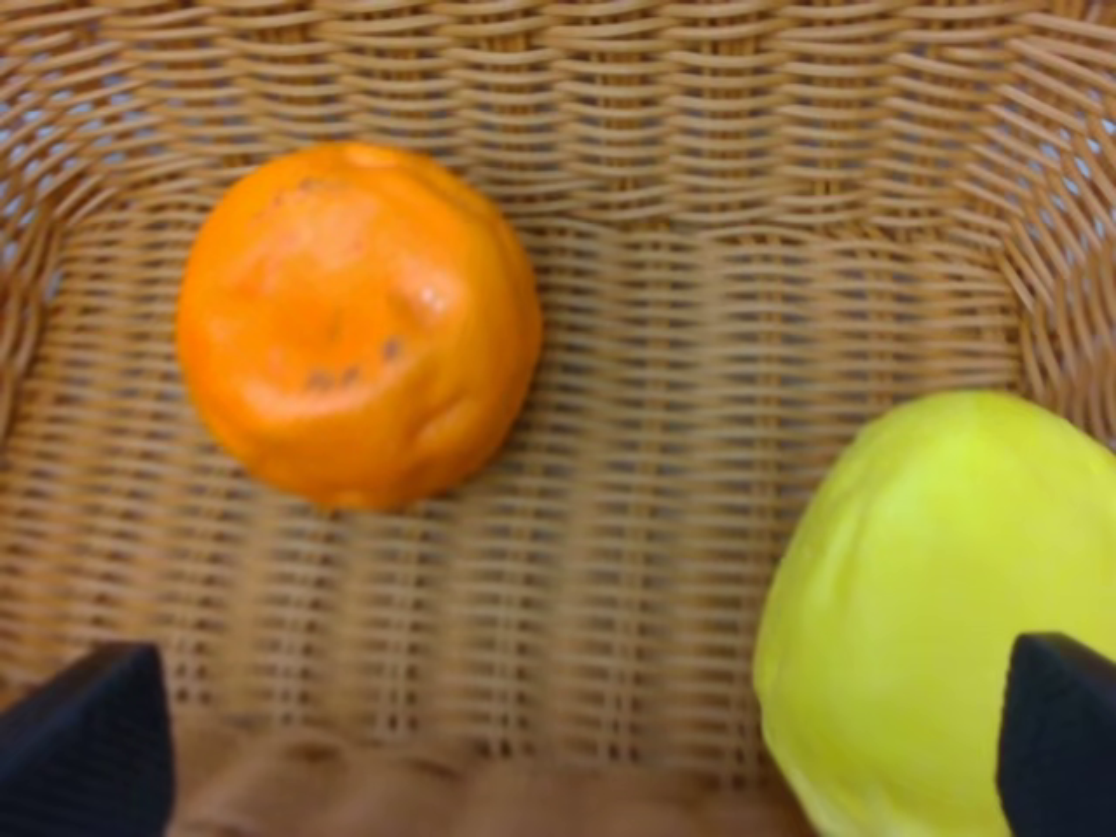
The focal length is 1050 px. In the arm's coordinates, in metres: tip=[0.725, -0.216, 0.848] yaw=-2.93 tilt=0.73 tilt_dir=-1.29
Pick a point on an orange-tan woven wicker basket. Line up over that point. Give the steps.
Orange-tan woven wicker basket: at (808, 213)
Spot straight below the gripper: (609, 740)
Offset right in the picture ≈ 0.049 m
Offset up in the picture ≈ 0.120 m
Picture right, in the arm's axes = (cos(yaw), sin(yaw)) = (cos(-2.93), sin(-2.93)) = (-0.978, -0.210)
Picture up, in the arm's axes = (-sin(yaw), cos(yaw)) = (0.210, -0.978)
Move = offset right · picture right + offset up · picture up = 0.049 · (-0.978, -0.210) + 0.120 · (0.210, -0.978) = (-0.023, -0.128) m
Goal = tip + move = (0.725, -0.216) + (-0.023, -0.128) = (0.702, -0.344) m
Distance to move = √((-0.023)² + (-0.128)²) = 0.130 m
Already lined up (within 0.02 m)? 0.130 ≥ 0.02, so no
